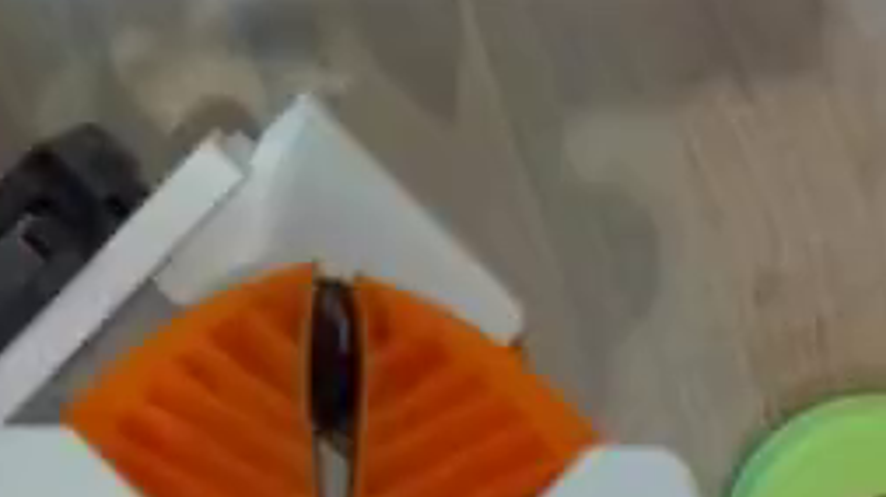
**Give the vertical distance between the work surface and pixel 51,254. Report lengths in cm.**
19.0

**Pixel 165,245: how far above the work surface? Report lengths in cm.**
18.9

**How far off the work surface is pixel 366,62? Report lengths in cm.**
0.0

